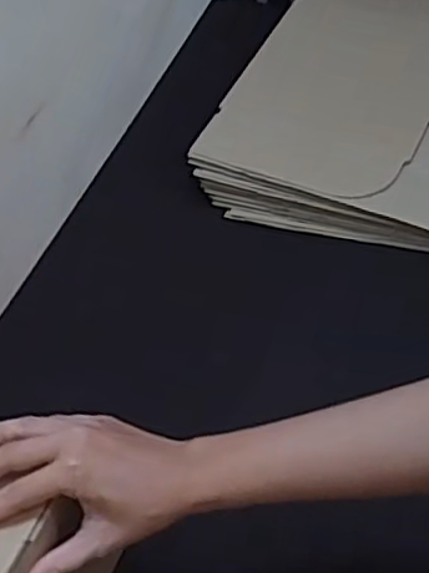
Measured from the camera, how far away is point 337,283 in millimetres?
696

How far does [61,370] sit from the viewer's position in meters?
0.716

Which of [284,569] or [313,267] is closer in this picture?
[284,569]

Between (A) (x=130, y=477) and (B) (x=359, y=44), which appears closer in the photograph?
(A) (x=130, y=477)

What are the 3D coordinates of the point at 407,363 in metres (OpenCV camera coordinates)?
(0.175, 0.070, 0.700)

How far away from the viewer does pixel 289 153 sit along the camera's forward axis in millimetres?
772

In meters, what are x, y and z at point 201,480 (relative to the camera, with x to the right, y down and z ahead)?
(-0.007, 0.112, 0.448)

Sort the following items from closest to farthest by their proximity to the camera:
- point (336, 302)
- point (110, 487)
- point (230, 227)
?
point (110, 487) < point (336, 302) < point (230, 227)

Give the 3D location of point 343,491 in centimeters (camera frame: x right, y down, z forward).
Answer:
(7.4, 11.8, 44.3)

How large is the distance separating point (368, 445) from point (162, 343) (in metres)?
0.304

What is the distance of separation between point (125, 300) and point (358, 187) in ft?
0.802

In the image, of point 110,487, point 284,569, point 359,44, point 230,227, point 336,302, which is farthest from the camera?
point 359,44

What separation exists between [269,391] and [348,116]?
29.4 cm

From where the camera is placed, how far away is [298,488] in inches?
17.58

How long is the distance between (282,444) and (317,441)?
0.067ft

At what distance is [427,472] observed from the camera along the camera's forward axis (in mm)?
431

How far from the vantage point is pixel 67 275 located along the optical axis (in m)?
0.709

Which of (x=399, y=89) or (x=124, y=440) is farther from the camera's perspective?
(x=399, y=89)

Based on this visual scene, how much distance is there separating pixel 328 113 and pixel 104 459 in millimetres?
483

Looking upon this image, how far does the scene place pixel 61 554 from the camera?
44.4 centimetres

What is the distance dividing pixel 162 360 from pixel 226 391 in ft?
0.214

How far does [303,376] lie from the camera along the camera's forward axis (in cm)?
71.4

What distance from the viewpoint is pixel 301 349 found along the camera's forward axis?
0.707 m
